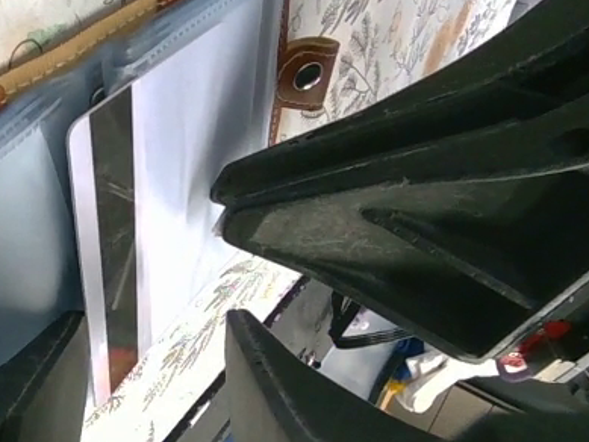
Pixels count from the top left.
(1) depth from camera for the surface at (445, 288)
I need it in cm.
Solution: 18.3 centimeters
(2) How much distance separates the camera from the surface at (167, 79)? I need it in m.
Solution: 0.137 meters
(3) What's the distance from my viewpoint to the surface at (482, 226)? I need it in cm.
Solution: 17.1 centimeters
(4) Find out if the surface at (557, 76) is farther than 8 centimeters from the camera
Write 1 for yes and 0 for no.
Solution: 1
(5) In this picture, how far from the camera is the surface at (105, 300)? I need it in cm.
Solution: 14.7 centimeters
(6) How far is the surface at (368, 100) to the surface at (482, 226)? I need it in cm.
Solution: 15.7 centimeters
